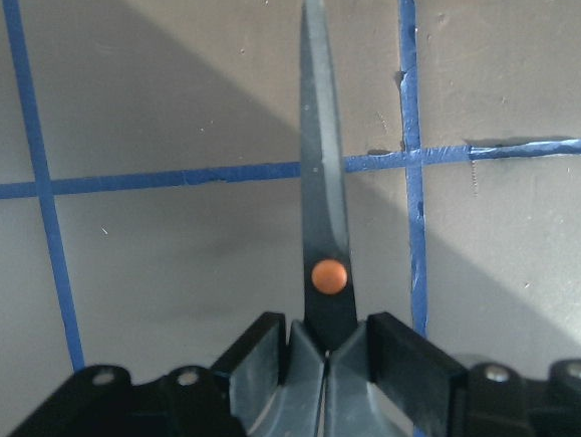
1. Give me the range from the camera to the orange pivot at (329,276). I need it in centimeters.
~14.4 cm
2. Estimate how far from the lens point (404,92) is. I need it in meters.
~0.288 m
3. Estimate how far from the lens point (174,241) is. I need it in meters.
~0.310 m
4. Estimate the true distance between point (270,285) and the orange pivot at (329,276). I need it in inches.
~6.9 in
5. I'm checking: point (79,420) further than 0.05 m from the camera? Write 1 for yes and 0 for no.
1
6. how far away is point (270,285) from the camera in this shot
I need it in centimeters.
~31.5 cm
